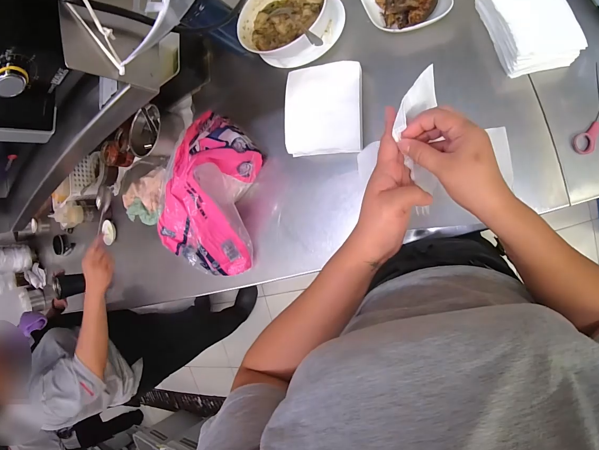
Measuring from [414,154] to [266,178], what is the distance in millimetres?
369

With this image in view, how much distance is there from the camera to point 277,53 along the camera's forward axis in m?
0.567

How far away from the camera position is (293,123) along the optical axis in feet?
1.714

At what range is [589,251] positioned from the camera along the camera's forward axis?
0.997m

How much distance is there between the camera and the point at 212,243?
593 millimetres

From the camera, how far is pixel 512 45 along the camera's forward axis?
1.107 feet

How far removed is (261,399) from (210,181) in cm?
38.5

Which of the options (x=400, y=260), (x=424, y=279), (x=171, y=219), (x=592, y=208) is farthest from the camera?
(x=592, y=208)

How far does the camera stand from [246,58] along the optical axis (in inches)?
25.91

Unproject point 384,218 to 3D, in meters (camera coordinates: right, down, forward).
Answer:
(0.079, -0.006, 0.295)

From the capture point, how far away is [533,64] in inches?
14.05

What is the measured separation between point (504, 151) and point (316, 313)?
14.84 inches

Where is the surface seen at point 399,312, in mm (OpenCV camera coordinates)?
(97, 86, 302)

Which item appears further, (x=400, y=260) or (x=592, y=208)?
(x=592, y=208)

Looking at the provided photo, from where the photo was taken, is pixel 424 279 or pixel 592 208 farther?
pixel 592 208

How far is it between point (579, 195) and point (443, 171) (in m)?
0.320

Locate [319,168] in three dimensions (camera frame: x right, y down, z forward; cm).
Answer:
(3.5, -10.0, 57.2)

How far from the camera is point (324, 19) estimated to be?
0.520 metres

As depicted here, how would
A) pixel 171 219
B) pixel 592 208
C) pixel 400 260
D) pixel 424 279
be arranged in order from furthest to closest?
pixel 592 208 → pixel 171 219 → pixel 400 260 → pixel 424 279

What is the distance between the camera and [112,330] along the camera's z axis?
1.592 meters

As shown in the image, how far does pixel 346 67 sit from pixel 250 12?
25.7 centimetres

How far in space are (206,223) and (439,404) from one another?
0.486 metres

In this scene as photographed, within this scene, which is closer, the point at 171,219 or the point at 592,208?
the point at 171,219
